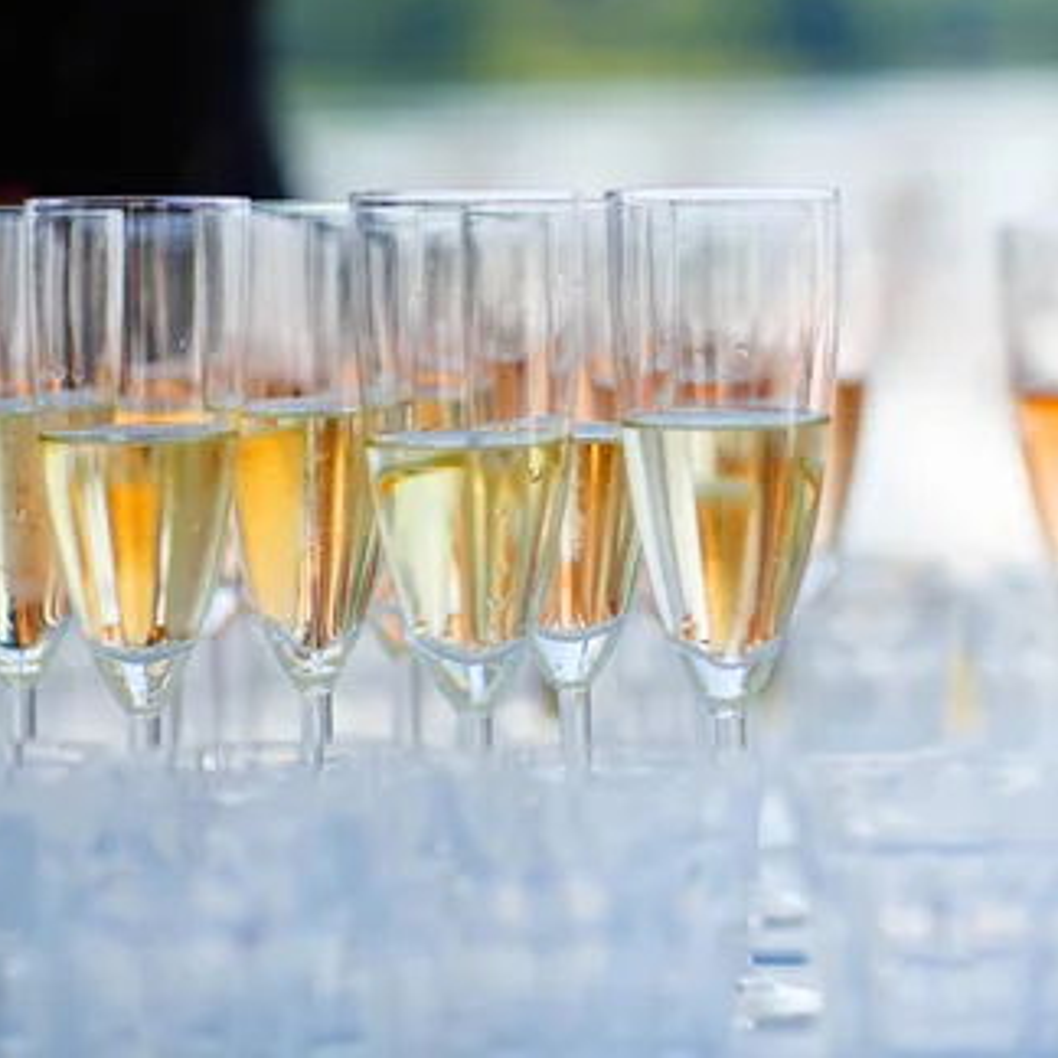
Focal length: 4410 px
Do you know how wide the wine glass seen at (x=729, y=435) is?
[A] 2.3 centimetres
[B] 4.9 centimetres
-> [B] 4.9 centimetres
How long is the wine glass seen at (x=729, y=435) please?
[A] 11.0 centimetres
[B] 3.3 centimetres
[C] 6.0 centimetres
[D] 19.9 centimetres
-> [D] 19.9 centimetres
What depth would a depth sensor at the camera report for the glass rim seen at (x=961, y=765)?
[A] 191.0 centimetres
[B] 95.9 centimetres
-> [B] 95.9 centimetres
